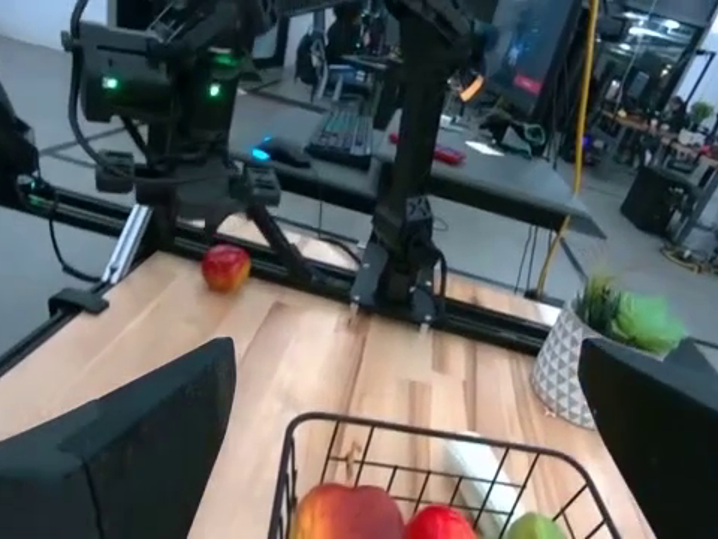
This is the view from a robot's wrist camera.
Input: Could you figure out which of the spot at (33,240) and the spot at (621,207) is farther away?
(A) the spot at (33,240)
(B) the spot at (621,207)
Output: B
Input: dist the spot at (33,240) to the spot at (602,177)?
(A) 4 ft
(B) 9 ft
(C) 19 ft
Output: C
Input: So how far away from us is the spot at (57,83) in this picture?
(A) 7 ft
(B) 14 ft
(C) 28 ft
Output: B
